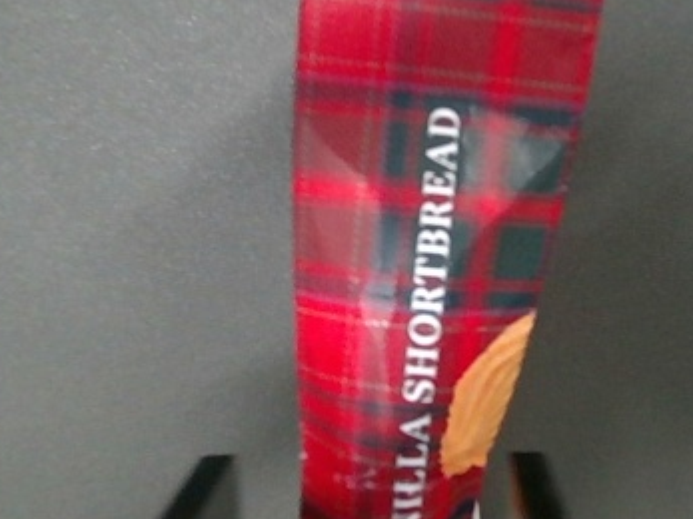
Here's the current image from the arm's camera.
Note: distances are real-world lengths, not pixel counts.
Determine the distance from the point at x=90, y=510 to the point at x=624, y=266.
around 16.5 cm

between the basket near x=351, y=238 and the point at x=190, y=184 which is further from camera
not found

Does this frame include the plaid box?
yes

